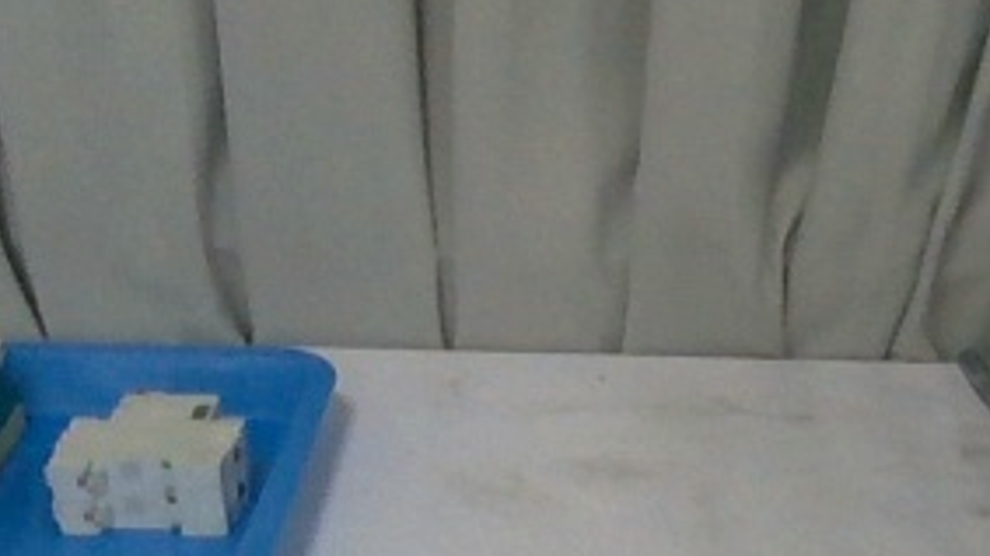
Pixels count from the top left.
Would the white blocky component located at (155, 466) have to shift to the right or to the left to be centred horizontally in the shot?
Right
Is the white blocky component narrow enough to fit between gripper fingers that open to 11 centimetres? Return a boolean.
True
